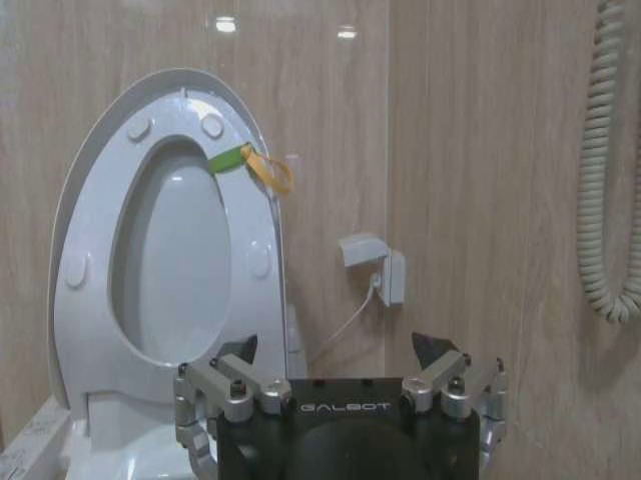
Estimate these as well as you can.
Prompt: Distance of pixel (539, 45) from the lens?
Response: It's 0.366 meters away.

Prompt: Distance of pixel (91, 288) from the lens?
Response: It's 0.518 meters away.

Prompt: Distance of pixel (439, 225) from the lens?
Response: It's 0.614 meters away.

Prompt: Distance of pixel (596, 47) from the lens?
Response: It's 0.243 meters away.

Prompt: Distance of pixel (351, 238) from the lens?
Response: It's 0.883 meters away.

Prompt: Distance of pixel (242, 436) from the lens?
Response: It's 0.120 meters away.

